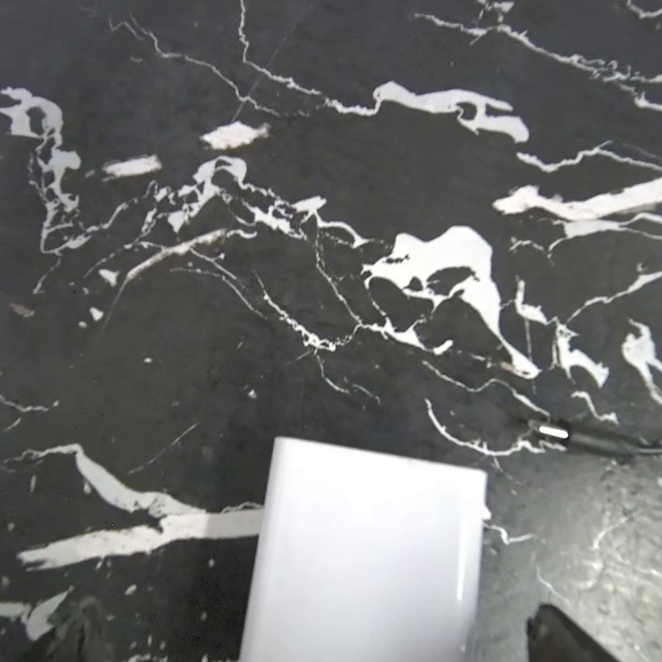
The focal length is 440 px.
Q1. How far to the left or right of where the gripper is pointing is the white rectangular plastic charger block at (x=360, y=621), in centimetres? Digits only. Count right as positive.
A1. +0.8

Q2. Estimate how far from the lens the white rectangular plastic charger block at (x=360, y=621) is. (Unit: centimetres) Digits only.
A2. 9.0

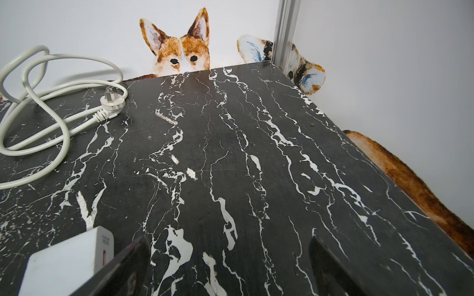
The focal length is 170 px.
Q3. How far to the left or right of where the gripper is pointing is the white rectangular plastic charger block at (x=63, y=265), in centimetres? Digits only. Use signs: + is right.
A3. -13.3

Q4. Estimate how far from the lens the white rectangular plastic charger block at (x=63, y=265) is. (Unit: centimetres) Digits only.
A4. 13.1

